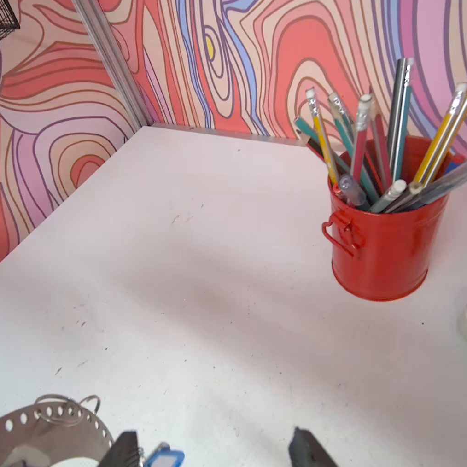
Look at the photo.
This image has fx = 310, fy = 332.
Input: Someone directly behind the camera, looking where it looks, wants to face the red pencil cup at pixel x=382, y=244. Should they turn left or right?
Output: Right.
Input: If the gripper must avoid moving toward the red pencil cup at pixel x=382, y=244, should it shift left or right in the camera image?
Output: Left.
